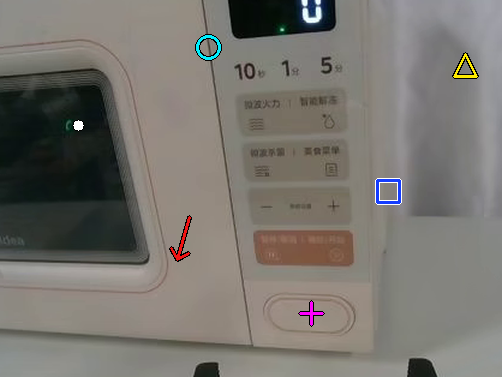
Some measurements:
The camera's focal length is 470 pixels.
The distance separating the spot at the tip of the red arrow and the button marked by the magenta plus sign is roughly 91mm.
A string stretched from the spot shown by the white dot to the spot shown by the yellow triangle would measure 425mm.
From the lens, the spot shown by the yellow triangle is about 522mm away.
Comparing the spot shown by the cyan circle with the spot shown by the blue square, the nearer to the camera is the spot shown by the cyan circle.
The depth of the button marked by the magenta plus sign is 288mm.
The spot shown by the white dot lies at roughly 295mm from the camera.
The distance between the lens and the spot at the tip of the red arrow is 303mm.
